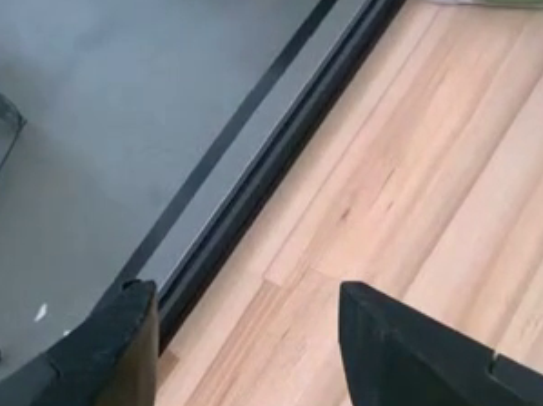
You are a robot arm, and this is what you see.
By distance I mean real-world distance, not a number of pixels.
(1) Measure how far the spot at pixel (x=222, y=115) and the spot at pixel (x=144, y=372) are from each other. Answer in a sentence.
Solution: The segment joining the spot at pixel (x=222, y=115) and the spot at pixel (x=144, y=372) has a length of 1.87 m.
(2) I want the one farther from the camera, the spot at pixel (x=200, y=96) or the spot at pixel (x=144, y=372). Answer in a sentence.
Solution: Between the spot at pixel (x=144, y=372) and the spot at pixel (x=200, y=96), the one that lies farther from the camera is the spot at pixel (x=200, y=96).
(3) The spot at pixel (x=175, y=198): less than 2.6 m from camera? Reply YES or NO.
Solution: YES
(4) What is the distance between the camera and the spot at pixel (x=140, y=183)? Answer in a sentence.
Solution: The range from the camera to the spot at pixel (x=140, y=183) is 1.92 m.
(5) whether the spot at pixel (x=222, y=115) is farther from the viewer than the spot at pixel (x=262, y=258)
Reply YES or NO.
Solution: YES
(6) I need to know if the spot at pixel (x=215, y=62) is closer than 1.3 m to the camera. Reply YES or NO.
Solution: NO
(7) How far is the spot at pixel (x=175, y=198) to the spot at pixel (x=200, y=96)? Answer in a sentence.
Solution: The estimated distance from the spot at pixel (x=200, y=96) to the spot at pixel (x=175, y=198) is 0.43 m.
